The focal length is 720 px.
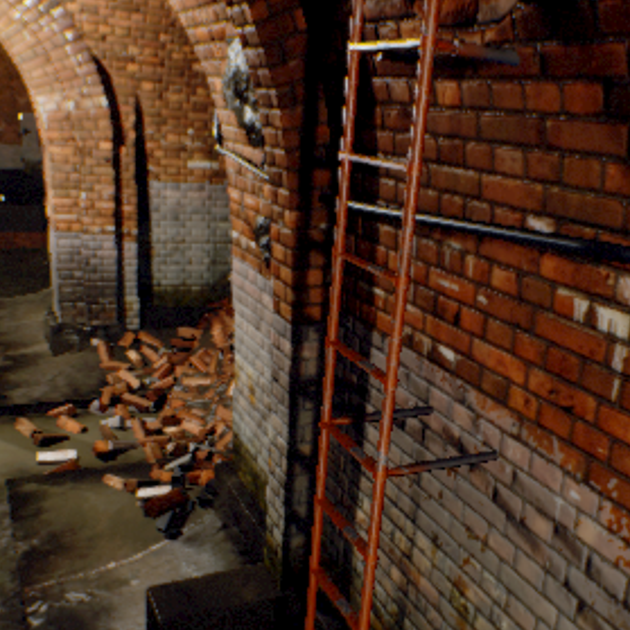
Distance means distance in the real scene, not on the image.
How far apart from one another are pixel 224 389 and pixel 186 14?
3.92 m

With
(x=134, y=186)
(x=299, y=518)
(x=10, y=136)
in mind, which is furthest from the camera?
(x=10, y=136)

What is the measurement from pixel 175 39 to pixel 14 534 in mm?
5604

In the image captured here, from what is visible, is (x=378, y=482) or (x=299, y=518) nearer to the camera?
(x=378, y=482)

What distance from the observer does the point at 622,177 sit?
71.3 inches

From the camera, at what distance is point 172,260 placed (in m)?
9.56

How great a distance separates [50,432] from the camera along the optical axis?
7.45 metres

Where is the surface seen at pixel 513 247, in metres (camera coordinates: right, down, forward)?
(0.64, -0.20, 2.27)

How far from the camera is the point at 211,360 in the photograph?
842 cm

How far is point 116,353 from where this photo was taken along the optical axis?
9.03 meters

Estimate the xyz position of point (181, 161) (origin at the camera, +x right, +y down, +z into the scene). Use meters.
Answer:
(-1.56, -1.80, 9.26)

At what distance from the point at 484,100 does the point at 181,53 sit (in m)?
7.07

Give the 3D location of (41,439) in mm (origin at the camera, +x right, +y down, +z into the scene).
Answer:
(-2569, 1230, 7078)

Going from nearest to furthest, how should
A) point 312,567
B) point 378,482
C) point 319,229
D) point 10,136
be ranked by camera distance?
point 378,482
point 312,567
point 319,229
point 10,136

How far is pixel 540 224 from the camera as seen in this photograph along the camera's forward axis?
213 cm

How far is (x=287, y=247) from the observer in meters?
3.48

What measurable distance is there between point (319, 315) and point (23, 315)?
8.31m

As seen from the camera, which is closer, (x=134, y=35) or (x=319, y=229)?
(x=319, y=229)

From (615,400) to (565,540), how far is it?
0.52m

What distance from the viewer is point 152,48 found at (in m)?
8.56

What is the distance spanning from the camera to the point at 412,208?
204 centimetres

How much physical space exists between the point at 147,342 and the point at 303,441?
5.91 m

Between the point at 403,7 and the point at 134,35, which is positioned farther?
the point at 134,35
